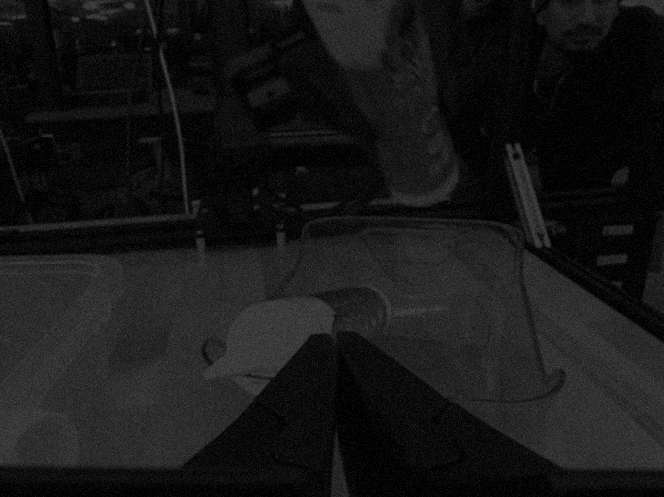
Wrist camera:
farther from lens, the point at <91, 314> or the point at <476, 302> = point at <476, 302>
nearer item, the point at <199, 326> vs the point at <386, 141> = point at <386, 141>
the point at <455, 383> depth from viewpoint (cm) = 43
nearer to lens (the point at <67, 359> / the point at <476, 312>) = point at <67, 359>
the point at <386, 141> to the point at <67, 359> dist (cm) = 20
